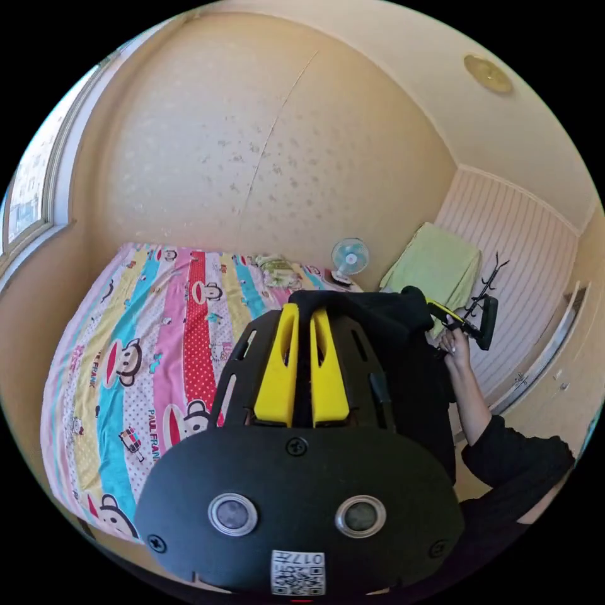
Input: Compare pixel column 188, row 369 with pixel column 264, row 237: which one is closer to the camera?
Output: Pixel column 188, row 369.
Input: Pixel column 271, row 230 or pixel column 159, row 257: which one is farther away from the camera?
Output: Pixel column 271, row 230.
Input: What margin of depth does pixel column 186, row 252 have over pixel column 181, row 403?
Output: 65.7 centimetres.
Input: what's the real distance pixel column 188, row 369 to pixel column 264, row 237
Output: 115.2 centimetres.
Input: How far into the scene is pixel column 429, row 255, counting from the camera?
Output: 181.5 centimetres.
Input: What is the Euclidean distance between pixel column 429, row 255 and pixel column 186, row 252?
Output: 250.1 centimetres.
Input: From pixel column 181, row 403, how far is pixel column 271, row 230?
Output: 129.5 centimetres.
